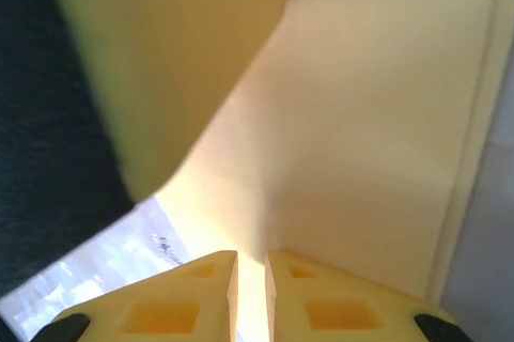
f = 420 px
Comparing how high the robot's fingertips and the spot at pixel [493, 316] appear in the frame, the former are higher.
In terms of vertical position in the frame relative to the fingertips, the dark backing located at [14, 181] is further up.
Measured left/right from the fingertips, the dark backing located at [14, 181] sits 2 centimeters to the left.
